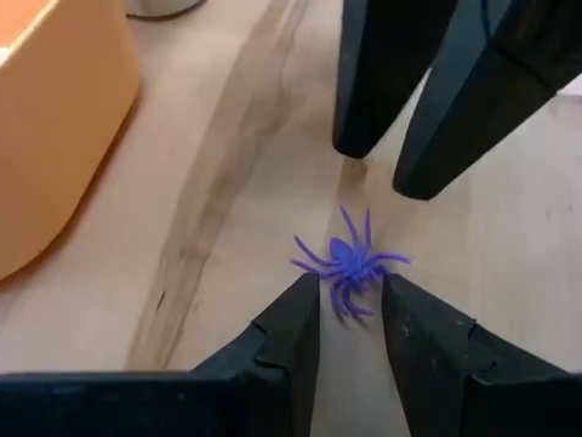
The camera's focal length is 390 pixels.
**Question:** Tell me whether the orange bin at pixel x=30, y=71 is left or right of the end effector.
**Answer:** left

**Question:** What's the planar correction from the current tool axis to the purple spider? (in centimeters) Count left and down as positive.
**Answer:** [-0.1, -0.3]

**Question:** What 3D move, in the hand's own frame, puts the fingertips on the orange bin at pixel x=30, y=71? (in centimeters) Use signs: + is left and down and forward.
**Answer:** [8.4, -5.8, 1.1]

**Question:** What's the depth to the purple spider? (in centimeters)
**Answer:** 11.7

